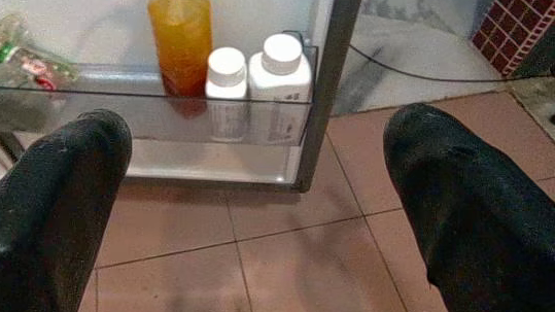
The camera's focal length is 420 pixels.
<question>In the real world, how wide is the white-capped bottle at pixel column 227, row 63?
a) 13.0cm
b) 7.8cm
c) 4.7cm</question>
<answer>c</answer>
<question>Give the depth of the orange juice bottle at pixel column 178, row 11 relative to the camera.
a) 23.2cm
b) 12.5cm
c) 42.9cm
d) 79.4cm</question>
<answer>c</answer>
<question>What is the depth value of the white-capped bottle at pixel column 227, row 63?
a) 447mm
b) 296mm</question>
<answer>a</answer>
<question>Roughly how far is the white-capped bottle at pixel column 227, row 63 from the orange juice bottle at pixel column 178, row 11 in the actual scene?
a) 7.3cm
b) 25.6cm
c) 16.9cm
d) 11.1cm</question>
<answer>a</answer>
